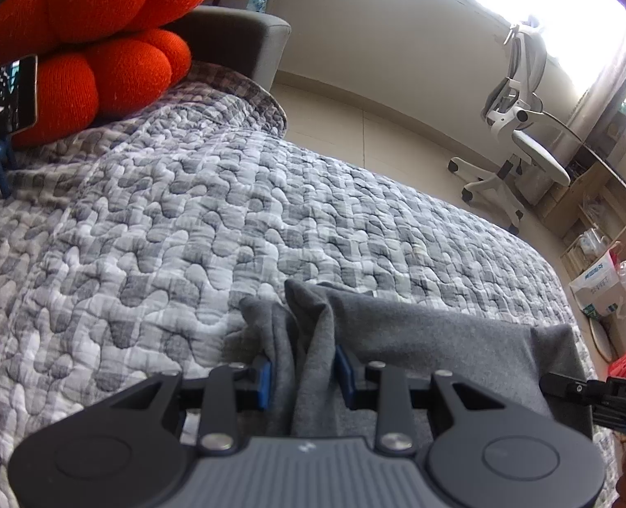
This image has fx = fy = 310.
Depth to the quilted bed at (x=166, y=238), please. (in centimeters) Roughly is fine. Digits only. 19
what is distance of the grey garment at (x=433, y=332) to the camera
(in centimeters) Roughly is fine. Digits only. 17
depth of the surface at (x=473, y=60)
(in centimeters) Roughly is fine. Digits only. 153
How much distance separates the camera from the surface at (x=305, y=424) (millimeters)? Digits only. 108
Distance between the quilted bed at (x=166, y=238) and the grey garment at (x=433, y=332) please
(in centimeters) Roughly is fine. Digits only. 18
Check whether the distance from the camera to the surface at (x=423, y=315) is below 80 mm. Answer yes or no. no
